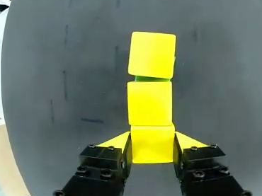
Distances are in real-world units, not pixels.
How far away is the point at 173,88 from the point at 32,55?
0.243 meters

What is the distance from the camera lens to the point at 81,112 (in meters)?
0.210

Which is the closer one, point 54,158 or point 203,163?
point 203,163

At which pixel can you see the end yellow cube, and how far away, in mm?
[152, 139], 102 mm

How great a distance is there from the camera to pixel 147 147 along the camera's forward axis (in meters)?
0.103

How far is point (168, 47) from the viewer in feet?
0.299

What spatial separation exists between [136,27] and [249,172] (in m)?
0.300

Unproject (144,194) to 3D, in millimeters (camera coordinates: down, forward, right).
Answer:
(163, 213, 17)

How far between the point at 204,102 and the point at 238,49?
0.293ft

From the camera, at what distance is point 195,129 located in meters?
0.182

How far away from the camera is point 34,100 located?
22.8 centimetres

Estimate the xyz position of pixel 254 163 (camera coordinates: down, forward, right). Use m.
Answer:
(0.125, 0.171, 0.201)

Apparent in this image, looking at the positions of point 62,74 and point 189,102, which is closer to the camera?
point 189,102

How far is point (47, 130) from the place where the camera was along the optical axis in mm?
230

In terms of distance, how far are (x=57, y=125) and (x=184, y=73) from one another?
0.211 m

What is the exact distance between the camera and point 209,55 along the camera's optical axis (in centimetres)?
16.5

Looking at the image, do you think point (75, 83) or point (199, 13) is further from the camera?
point (75, 83)

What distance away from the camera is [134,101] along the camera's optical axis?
0.101 m
